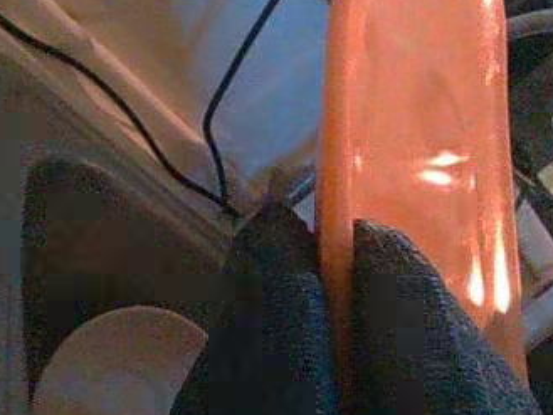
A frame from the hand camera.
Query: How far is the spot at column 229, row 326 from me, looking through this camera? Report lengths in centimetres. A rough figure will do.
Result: roughly 7 cm
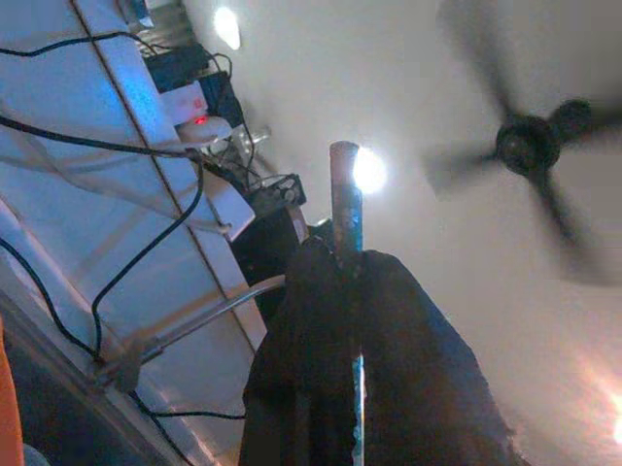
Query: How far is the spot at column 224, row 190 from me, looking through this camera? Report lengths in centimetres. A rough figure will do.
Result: roughly 53 cm
